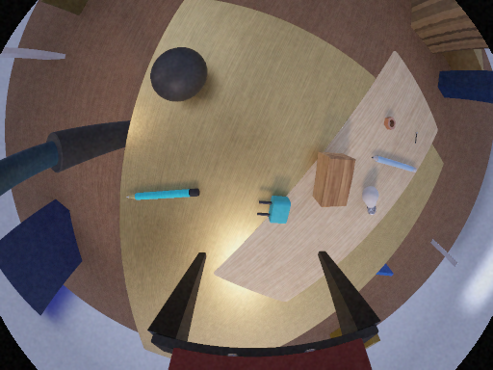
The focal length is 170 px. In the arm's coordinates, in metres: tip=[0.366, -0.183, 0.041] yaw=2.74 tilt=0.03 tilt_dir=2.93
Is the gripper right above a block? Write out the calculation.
Block: pixel (333, 179)
Going straight down, the gripper lands at: (255, 189)
Error right in the picture ≈ 0.097 m
Error up in the picture ≈ 0.029 m
Picture right, in the arm's axes = (cos(yaw), sin(yaw)) = (cos(2.74), sin(2.74)) = (-0.920, 0.391)
Picture up, in the arm's axes = (-sin(yaw), cos(yaw)) = (-0.391, -0.920)
Move = error right × picture right + error up × picture up = 0.097 × (-0.920, 0.391) + 0.029 × (-0.391, -0.920) = (-0.101, 0.011) m
Target = tip + move = (0.366, -0.183) + (-0.101, 0.011) = (0.265, -0.172) m
Length of the move = √((-0.101)² + 0.011²) = 0.102 m
Lined up (within 0.02 m)? 0.102 ≥ 0.02, so no
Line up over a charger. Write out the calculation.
Charger: pixel (277, 209)
Going straight down, the gripper lands at: (255, 189)
Error right in the picture ≈ 0.030 m
Error up in the picture ≈ -0.019 m
Picture right, in the arm's axes = (cos(yaw), sin(yaw)) = (cos(2.74), sin(2.74)) = (-0.920, 0.391)
Picture up, in the arm's axes = (-sin(yaw), cos(yaw)) = (-0.391, -0.920)
Move = error right × picture right + error up × picture up = 0.030 × (-0.920, 0.391) + (-0.019) × (-0.391, -0.920) = (-0.020, 0.029) m
Target = tip + move = (0.366, -0.183) + (-0.020, 0.029) = (0.346, -0.154) m
Length of the move = √((-0.020)² + 0.029²) = 0.035 m
Lined up before moving (within 0.02 m)? 0.035 ≥ 0.02, so no
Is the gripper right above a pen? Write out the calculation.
Pen: pixel (382, 160)
Going straight down, the gripper lands at: (255, 189)
Error right in the picture ≈ 0.208 m
Error up in the picture ≈ 0.052 m
Picture right, in the arm's axes = (cos(yaw), sin(yaw)) = (cos(2.74), sin(2.74)) = (-0.920, 0.391)
Picture up, in the arm's axes = (-sin(yaw), cos(yaw)) = (-0.391, -0.920)
Move = error right × picture right + error up × picture up = 0.208 × (-0.920, 0.391) + 0.052 × (-0.391, -0.920) = (-0.212, 0.033) m
Target = tip + move = (0.366, -0.183) + (-0.212, 0.033) = (0.154, -0.150) m
Length of the move = √((-0.212)² + 0.033²) = 0.215 m
Lined up (within 0.02 m)? 0.215 ≥ 0.02, so no
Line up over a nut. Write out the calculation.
Nut: pixel (391, 122)
Going straight down, the gripper lands at: (255, 189)
Error right in the picture ≈ 0.226 m
Error up in the picture ≈ 0.117 m
Picture right, in the arm's axes = (cos(yaw), sin(yaw)) = (cos(2.74), sin(2.74)) = (-0.920, 0.391)
Picture up, in the arm's axes = (-sin(yaw), cos(yaw)) = (-0.391, -0.920)
Move = error right × picture right + error up × picture up = 0.226 × (-0.920, 0.391) + 0.117 × (-0.391, -0.920) = (-0.254, -0.019) m
Target = tip + move = (0.366, -0.183) + (-0.254, -0.019) = (0.112, -0.202) m
Length of the move = √((-0.254)² + (-0.019)²) = 0.255 m
Lined up before moving (within 0.02 m)? 0.255 ≥ 0.02, so no
